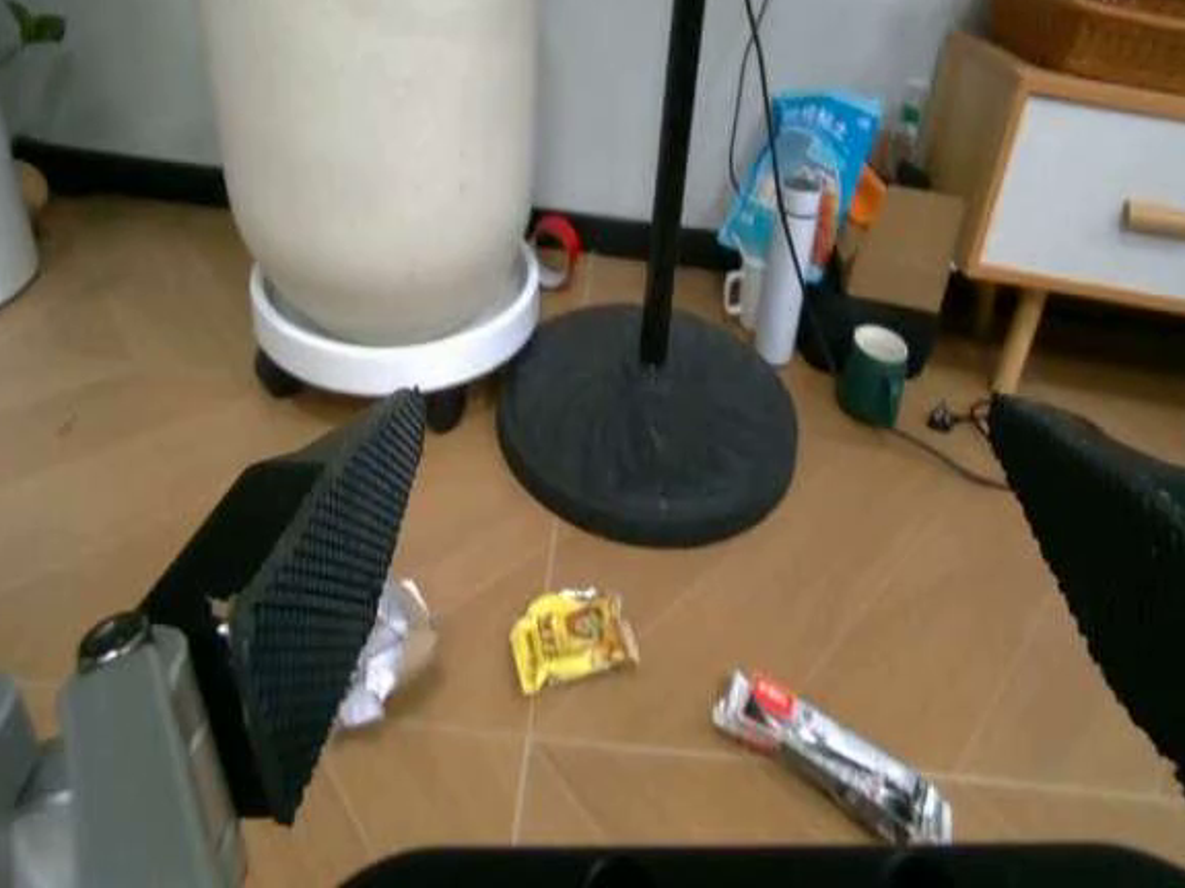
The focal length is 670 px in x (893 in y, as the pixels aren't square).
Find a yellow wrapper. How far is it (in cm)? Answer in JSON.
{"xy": [571, 635], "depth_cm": 69.4}
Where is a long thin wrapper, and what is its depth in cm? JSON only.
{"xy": [831, 761], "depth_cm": 60.6}
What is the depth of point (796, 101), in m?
1.166
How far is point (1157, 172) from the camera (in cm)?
93.5
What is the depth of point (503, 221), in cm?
85.4
